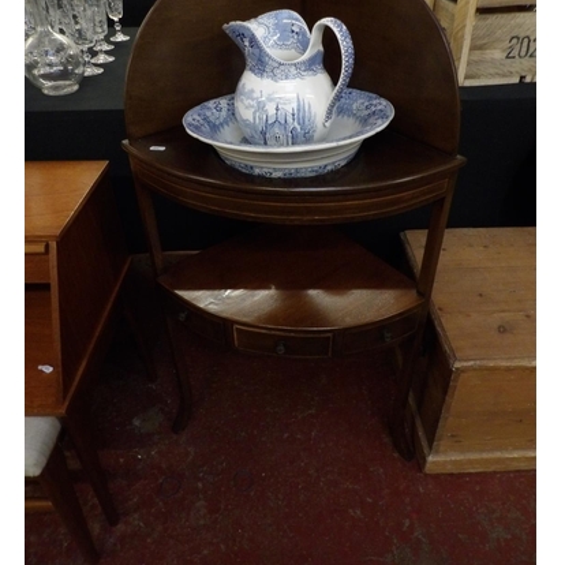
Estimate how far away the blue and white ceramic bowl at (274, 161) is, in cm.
69.6
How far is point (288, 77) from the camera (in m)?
0.660
